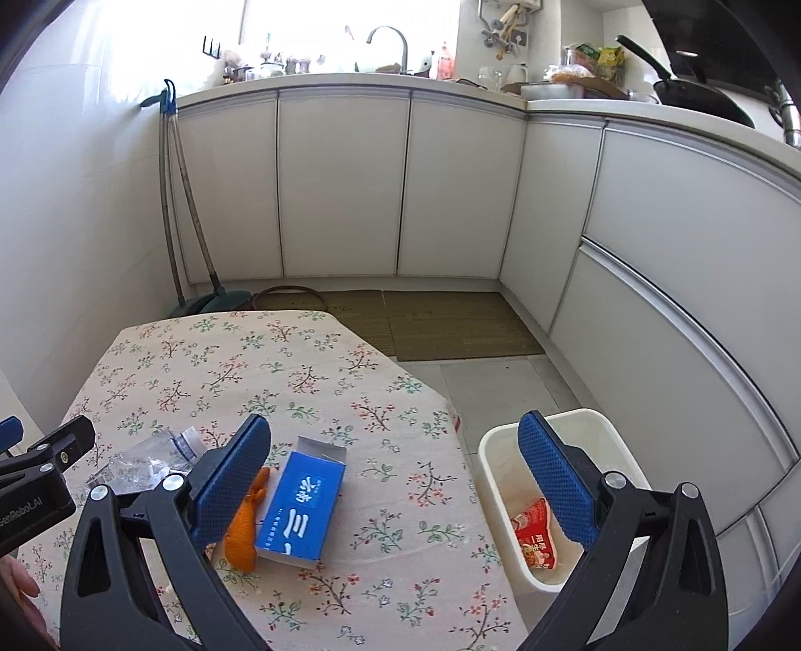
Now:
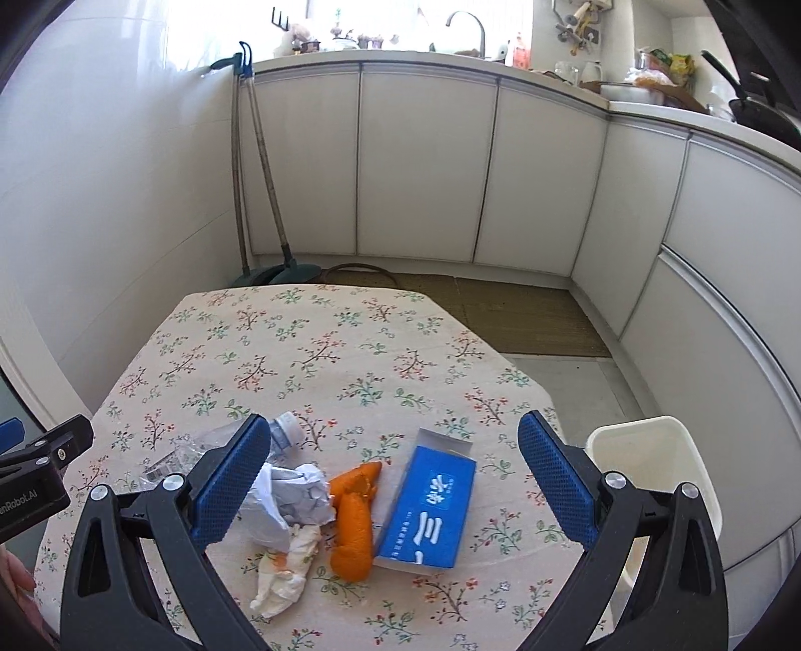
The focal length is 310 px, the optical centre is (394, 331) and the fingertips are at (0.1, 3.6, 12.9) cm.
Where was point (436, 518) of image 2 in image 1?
[303, 514]
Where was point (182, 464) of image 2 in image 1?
[117, 477]
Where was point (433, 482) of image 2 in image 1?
[302, 483]
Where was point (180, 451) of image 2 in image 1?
[115, 466]
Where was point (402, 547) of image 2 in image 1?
[274, 539]
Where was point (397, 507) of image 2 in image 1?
[270, 504]
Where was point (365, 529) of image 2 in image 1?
[247, 523]
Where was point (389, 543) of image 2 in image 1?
[262, 535]
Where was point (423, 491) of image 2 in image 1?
[293, 490]
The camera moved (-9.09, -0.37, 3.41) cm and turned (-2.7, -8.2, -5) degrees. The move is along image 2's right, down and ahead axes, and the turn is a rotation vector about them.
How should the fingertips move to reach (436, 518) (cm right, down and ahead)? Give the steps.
Same point in image 1: (303, 514)
Lens distortion: too large to triangulate
Estimated depth ≈ 20.8 cm
Right of the camera ≈ 3.3 cm
Down from the camera ≈ 14.5 cm
From the fingertips = (right, down, depth) − fingertips = (3.3, 14.5, 20.8) − (0.1, 3.6, 12.9) = (3.2, 10.9, 7.9) cm
If I closed now, would that point be between the fingertips? no
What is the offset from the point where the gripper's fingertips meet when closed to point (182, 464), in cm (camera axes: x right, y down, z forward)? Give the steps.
Same point in image 1: (117, 477)
Lens distortion: too large to triangulate
Estimated depth ≈ 22.5 cm
Right of the camera ≈ -20.3 cm
Down from the camera ≈ 12.8 cm
From the fingertips = (right, down, depth) − fingertips = (-20.3, 12.8, 22.5) − (0.1, 3.6, 12.9) = (-20.4, 9.2, 9.6) cm
If I closed now, would that point be between the fingertips? no
